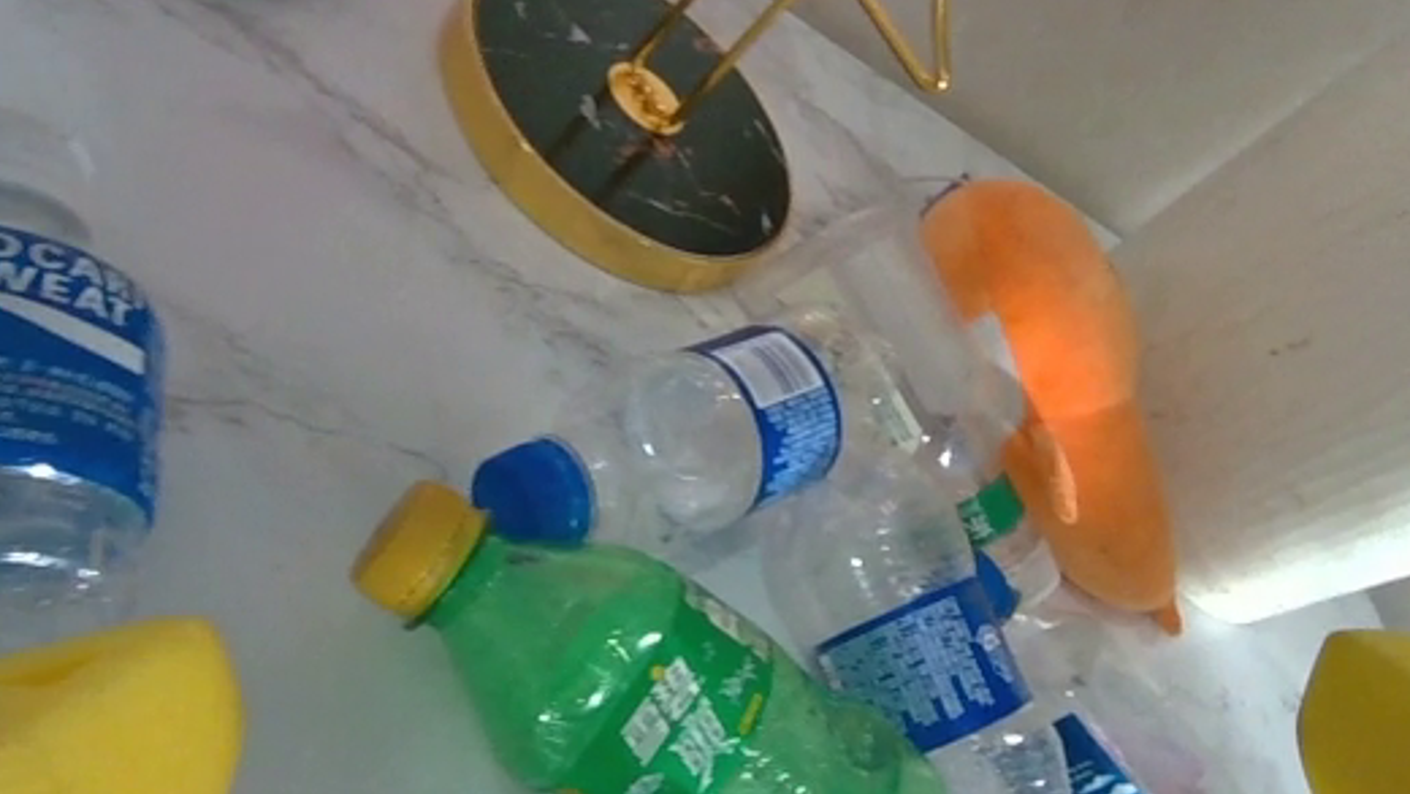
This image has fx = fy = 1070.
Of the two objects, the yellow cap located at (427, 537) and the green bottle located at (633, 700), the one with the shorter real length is the yellow cap.
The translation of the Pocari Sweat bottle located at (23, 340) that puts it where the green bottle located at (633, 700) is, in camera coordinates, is 9.6 cm to the right, 8.0 cm down and 5.8 cm forward.
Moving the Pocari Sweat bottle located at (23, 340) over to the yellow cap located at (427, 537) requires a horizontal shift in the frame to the right.
